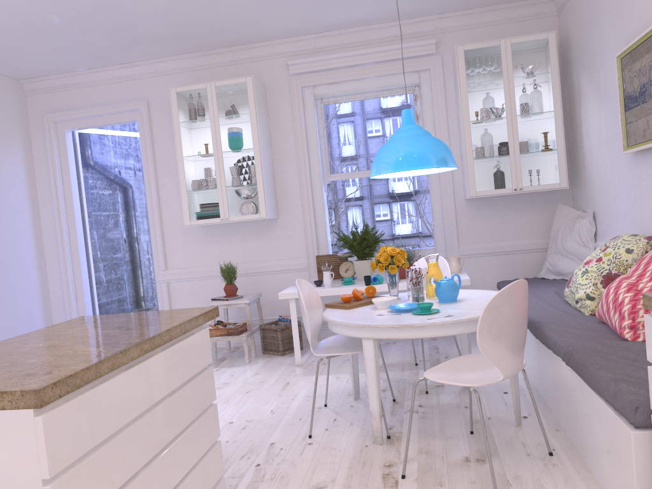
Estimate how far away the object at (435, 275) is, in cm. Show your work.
Edges: (433, 254), (434, 296)
Real size ≈ 26.1 cm
Apparent size = sqrt((434 - 433)^2 + (296 - 254)^2) = 42 px
Focal length ≈ 560 px
Depth = focal length * real size / apparent size = 560 * 26.1 / 42 = 348.0 cm
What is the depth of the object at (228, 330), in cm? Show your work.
Edges: (209, 329), (247, 326)
Real size ≈ 33.9 cm
Apparent size = sqrt((247 - 209)^2 + (329 - 326)^2) = 38 px
Depth = focal length * real size / apparent size = 560 * 33.9 / 38 = 499.6 cm
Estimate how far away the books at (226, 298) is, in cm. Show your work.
Edges: (211, 299), (243, 297)
Real size ≈ 29.9 cm
Apparent size = sqrt((243 - 211)^2 + (299 - 297)^2) = 32 px
Depth = focal length * real size / apparent size = 560 * 29.9 / 32 = 523.2 cm
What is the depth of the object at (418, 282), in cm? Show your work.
Edges: (419, 259), (419, 302)
Real size ≈ 25.3 cm
Apparent size = 302 - 259 = 43 px
Depth = focal length * real size / apparent size = 560 * 25.3 / 43 = 329.5 cm
